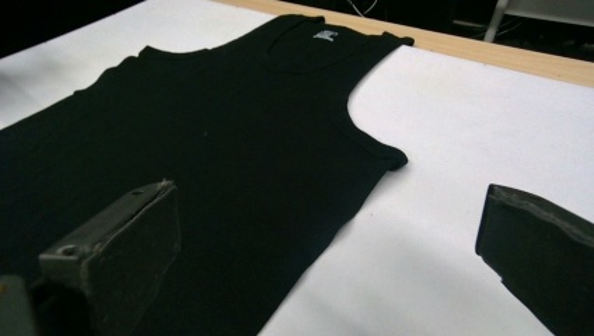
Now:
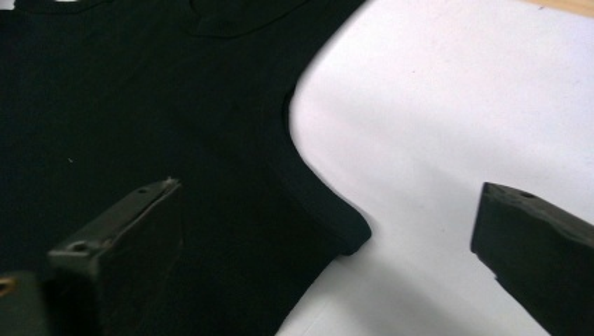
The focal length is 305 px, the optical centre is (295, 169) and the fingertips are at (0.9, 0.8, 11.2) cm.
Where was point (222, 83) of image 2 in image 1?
[300, 95]
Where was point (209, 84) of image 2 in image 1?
[291, 96]
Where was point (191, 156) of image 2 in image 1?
[287, 130]
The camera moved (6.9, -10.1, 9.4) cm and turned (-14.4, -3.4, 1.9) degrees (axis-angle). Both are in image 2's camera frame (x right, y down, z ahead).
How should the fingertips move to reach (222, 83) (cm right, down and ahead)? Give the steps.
Match in image 1: (300, 95)
Lens distortion: small
Corrected for the turn = (300, 95) rotated by (14.4, 3.4, -1.9) degrees = (316, 6)
Shift in x = 316 - 222 = 94 px
Pixels from centre = 316 - 295 = 21 px
Depth = (focal length * move right - pixels from centre * move ahead) / shift = (305 * 6.9 - 21 * 9.4) / 94 = (2104.5 - 197.4) / 94 = 1907.1 / 94 = 20.3 cm
Right of the camera = (x - centre x) * depth / focal length = (222 - 295) * 20.3 / 305 = -4.9 cm
Down from the camera = (y - centre y) * depth / focal length = (83 - 169) * 20.3 / 305 = -5.7 cm
From the fingertips = (right, down, depth) - fingertips = (-4.9, -5.7, 20.3) - (0.9, 0.8, 11.2) = (-5.8, -6.5, 9.1) cm
Between the fingers? no
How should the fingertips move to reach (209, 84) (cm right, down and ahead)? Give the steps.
Match in image 1: (291, 96)
Lens distortion: small
Corrected for the turn = (291, 96) rotated by (14.4, 3.4, -1.9) degrees = (306, 8)
Shift in x = 306 - 209 = 97 px
Pixels from centre = 306 - 295 = 11 px
Depth = (focal length * move right - pixels from centre * move ahead) / shift = (305 * 6.9 - 11 * 9.4) / 97 = (2104.5 - 103.4) / 97 = 2001.1 / 97 = 20.6 cm
Right of the camera = (x - centre x) * depth / focal length = (209 - 295) * 20.6 / 305 = -5.8 cm
Down from the camera = (y - centre y) * depth / focal length = (84 - 169) * 20.6 / 305 = -5.7 cm
From the fingertips = (right, down, depth) - fingertips = (-5.8, -5.7, 20.6) - (0.9, 0.8, 11.2) = (-6.7, -6.5, 9.4) cm
Between the fingers? no
